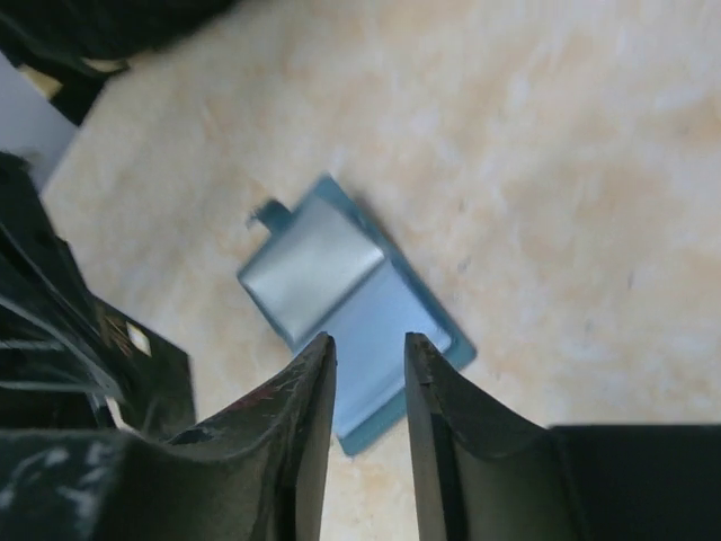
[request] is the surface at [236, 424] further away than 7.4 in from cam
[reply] no
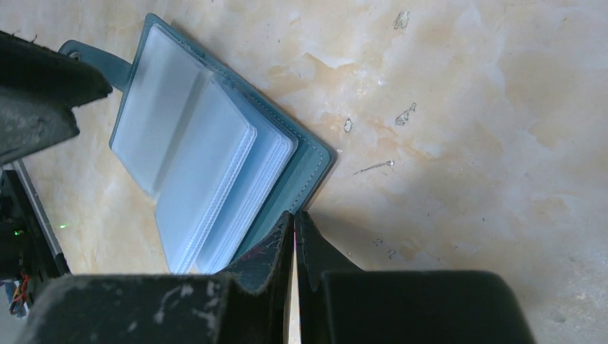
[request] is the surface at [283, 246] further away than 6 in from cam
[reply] no
